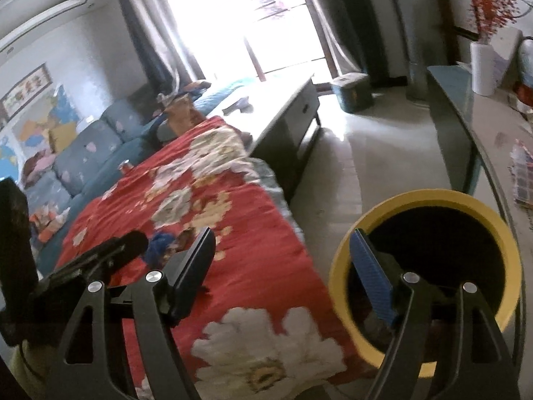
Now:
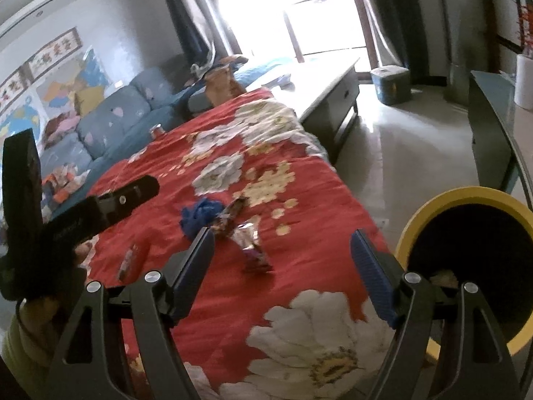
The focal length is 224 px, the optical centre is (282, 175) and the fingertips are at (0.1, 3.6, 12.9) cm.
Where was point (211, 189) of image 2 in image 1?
[167, 222]
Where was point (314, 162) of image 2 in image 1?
[249, 189]
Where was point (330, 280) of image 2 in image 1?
[255, 298]
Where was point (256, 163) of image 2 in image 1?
[201, 195]
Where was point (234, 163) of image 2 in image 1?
[184, 196]
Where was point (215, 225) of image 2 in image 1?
[167, 254]
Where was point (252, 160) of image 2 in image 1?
[198, 192]
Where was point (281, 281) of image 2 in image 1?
[215, 300]
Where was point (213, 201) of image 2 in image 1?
[166, 233]
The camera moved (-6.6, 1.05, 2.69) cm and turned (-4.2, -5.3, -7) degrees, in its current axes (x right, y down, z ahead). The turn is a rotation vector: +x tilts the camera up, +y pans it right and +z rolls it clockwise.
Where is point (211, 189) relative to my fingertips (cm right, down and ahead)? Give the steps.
In image 1: (167, 222)
Lens distortion: too large to triangulate
Depth ≈ 36.7 cm
Right of the camera ≈ -12.0 cm
Down from the camera ≈ 2.5 cm
Offset = (right, down, depth) − fingertips = (-12.0, 2.5, 36.7) − (0.1, 3.6, 12.9) = (-12.1, -1.1, 23.8) cm
Is that point where the fingertips would close? no
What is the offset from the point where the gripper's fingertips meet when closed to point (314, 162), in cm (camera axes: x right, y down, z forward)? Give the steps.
In image 1: (249, 189)
Lens distortion: small
Without the rotation = (249, 189) rotated by (4.2, 5.3, 7) degrees = (269, 170)
Parallax in x = 269 − 314 = -45 px
Pixels from centre = 269 − 282 = -13 px
Depth = (focal length × move right − pixels from centre × move ahead) / parallax = (224 × (-6.6) − (-13) × 2.69) / (-45) = (-1478.4 − (-34.97)) / (-45) = -1443.43 / (-45) = 32.1 cm
Right of the camera = (x − centre x) × depth / focal length = (314 − 282) × 32.1 / 224 = 4.6 cm
Down from the camera = (y − centre y) × depth / focal length = (162 − 175) × 32.1 / 224 = -1.9 cm
Offset = (right, down, depth) − fingertips = (4.6, -1.9, 32.1) − (0.1, 3.6, 12.9) = (4.5, -5.5, 19.2) cm
Is that point where the fingertips would close? no
